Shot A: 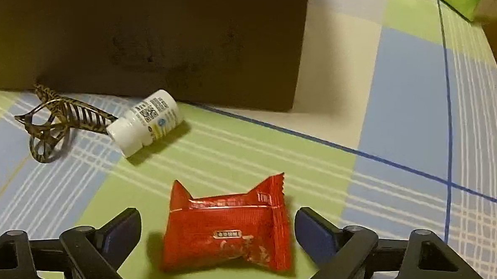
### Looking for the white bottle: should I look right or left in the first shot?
Left

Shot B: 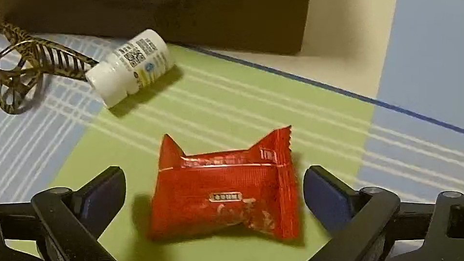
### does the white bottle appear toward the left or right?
Left

